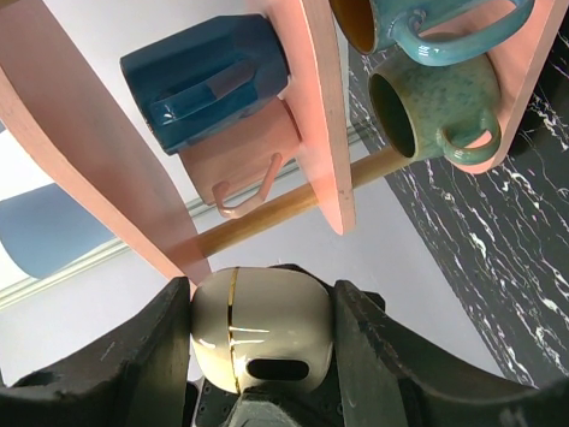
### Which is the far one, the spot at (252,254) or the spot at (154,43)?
the spot at (252,254)

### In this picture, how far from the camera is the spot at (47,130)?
250 millimetres

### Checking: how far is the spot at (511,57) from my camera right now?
377 millimetres

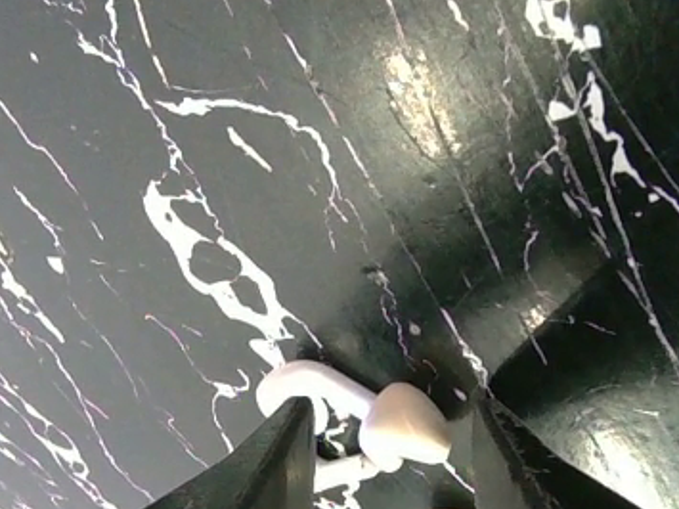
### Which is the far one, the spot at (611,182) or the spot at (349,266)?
the spot at (349,266)

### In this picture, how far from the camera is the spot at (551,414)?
137 millimetres

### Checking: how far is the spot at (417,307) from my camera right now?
142 millimetres

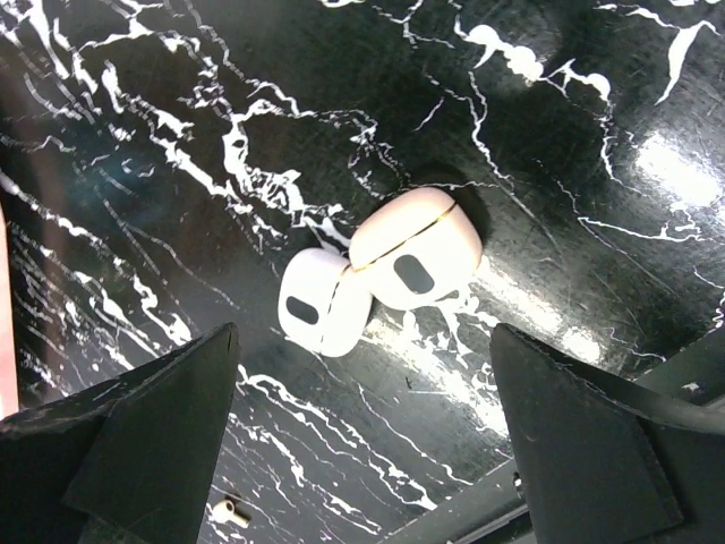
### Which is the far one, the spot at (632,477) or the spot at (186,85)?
the spot at (186,85)

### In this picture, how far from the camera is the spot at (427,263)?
176 millimetres

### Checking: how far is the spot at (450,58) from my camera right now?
162 millimetres

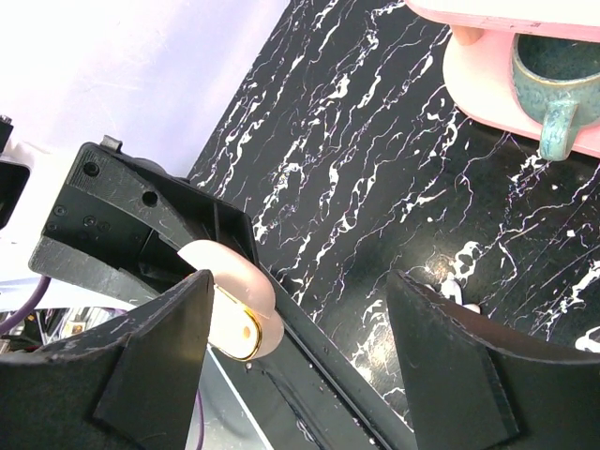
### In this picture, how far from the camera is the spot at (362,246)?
476 millimetres

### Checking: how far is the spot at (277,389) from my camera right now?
500 millimetres

